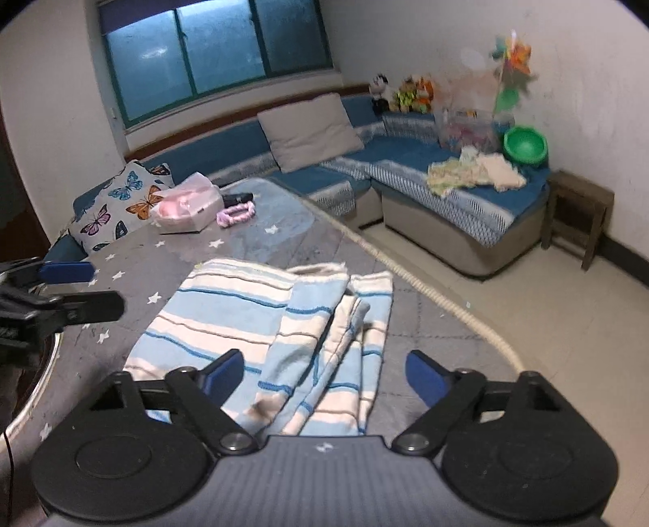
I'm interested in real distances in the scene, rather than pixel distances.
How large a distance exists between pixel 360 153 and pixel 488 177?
3.070ft

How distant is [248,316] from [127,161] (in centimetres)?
217.0

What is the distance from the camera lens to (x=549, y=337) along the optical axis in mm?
899

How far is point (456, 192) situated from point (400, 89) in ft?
4.175

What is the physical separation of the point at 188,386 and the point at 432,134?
6.486 ft

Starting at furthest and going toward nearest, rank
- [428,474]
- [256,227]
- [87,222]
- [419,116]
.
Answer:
[419,116] > [87,222] > [256,227] > [428,474]

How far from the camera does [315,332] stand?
205 millimetres

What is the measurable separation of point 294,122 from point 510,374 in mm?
1950

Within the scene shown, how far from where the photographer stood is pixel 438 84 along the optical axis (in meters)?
1.614

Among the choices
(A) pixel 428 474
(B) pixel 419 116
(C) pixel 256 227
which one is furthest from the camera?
(B) pixel 419 116

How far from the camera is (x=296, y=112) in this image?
1.753m

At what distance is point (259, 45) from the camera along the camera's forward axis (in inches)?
83.01

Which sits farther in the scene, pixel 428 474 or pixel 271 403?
pixel 271 403

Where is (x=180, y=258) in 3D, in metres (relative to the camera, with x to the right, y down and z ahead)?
(-0.220, -0.034, 0.425)

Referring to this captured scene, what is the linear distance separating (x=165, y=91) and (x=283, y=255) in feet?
8.638

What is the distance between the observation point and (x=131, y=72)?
171.6 centimetres

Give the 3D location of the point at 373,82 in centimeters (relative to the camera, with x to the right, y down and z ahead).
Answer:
(39.6, -158.6, 201.5)

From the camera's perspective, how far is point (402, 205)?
1.425 metres

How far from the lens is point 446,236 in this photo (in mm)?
1235

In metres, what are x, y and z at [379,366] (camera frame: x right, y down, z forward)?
(0.041, 0.063, 0.213)

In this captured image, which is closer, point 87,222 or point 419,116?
point 87,222

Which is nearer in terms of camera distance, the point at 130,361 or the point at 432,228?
the point at 130,361

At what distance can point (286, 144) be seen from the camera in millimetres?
1788
